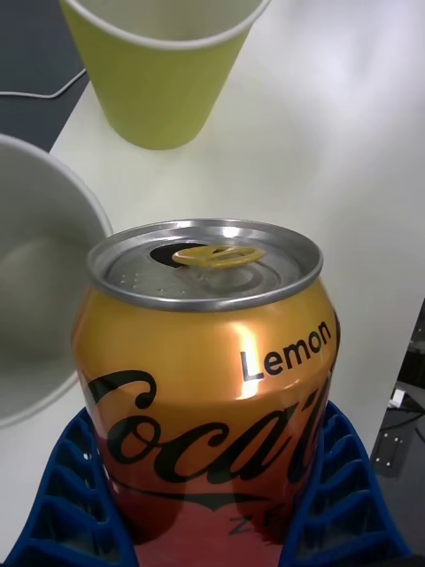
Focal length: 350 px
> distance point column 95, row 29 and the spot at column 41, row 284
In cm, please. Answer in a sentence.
As the crow flies, point column 95, row 29 to the spot at column 41, row 284 is 30.2 centimetres.
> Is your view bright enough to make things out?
Yes, the scene is brightly lit and the main objects are easy to make out.
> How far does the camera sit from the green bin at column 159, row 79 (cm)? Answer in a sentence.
Along the camera's viewing axis, the green bin at column 159, row 79 is 32.1 centimetres out.
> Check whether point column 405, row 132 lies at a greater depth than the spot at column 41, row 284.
Yes.
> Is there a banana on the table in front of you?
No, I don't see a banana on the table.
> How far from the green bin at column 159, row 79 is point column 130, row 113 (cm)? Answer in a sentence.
The distance of point column 130, row 113 from the green bin at column 159, row 79 is about 9.4 centimetres.
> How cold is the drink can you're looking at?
I can't tell the can's temperature from a photo.
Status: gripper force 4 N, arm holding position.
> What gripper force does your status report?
My status reports a gripper force of 4 N.
